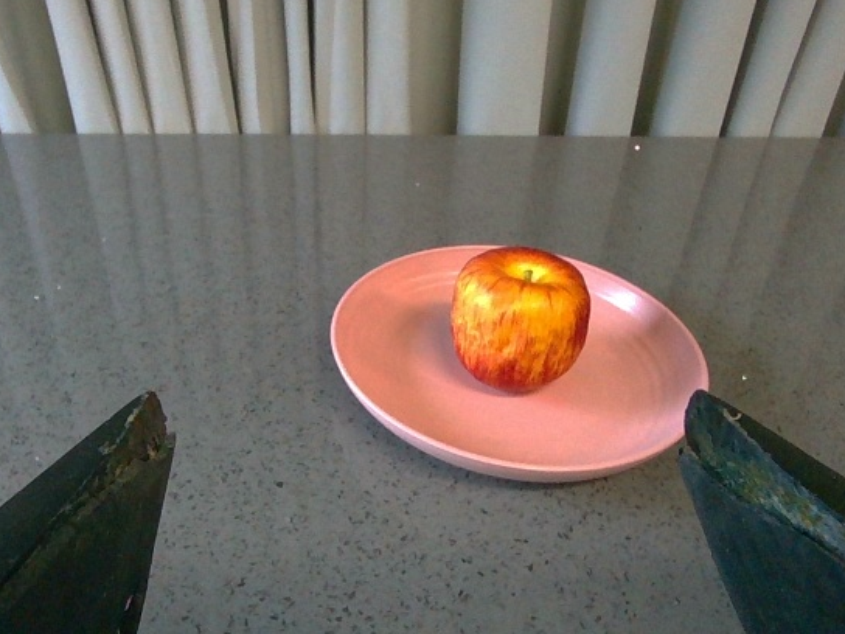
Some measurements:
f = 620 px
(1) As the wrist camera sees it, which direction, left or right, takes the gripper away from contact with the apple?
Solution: Left.
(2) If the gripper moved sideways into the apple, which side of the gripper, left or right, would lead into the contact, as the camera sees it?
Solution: Right.
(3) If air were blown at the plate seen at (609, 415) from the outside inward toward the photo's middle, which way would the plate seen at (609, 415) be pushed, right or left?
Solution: Left.
